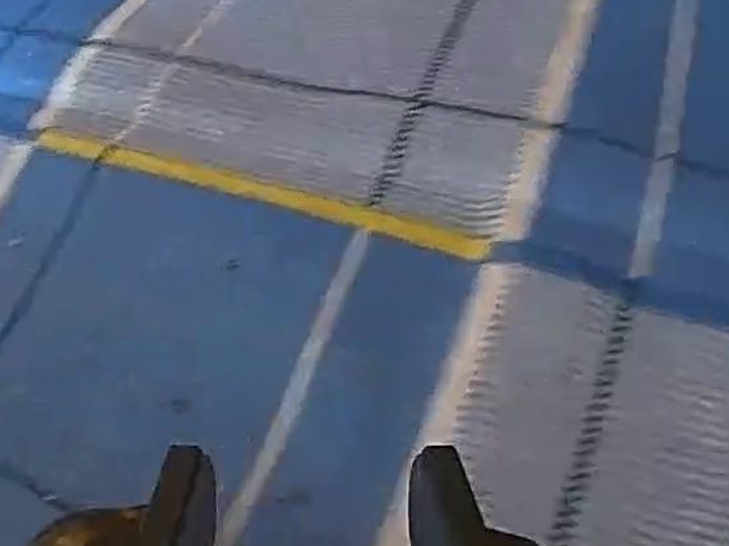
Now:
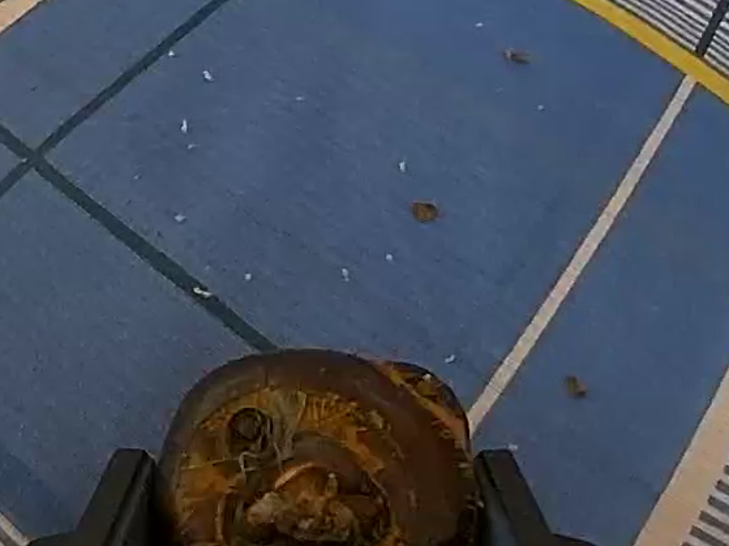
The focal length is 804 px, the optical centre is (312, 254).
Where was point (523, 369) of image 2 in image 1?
[257, 493]
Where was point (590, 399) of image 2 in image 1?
[309, 501]
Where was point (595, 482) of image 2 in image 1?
out of view
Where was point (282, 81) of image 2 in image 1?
[76, 338]
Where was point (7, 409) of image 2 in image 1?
out of view
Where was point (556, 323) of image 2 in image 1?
[275, 455]
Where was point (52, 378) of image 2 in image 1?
out of view
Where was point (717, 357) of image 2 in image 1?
[404, 444]
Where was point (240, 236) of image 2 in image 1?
[67, 453]
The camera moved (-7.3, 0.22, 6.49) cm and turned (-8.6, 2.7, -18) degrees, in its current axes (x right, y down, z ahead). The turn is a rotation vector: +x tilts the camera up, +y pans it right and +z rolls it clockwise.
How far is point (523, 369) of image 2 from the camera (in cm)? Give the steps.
Match in image 1: (257, 493)
Lens distortion: too large to triangulate
Depth by eye ≈ 13.6 cm
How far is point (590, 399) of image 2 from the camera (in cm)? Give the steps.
Match in image 1: (309, 501)
Lens distortion: too large to triangulate
Depth by eye ≈ 13.3 cm
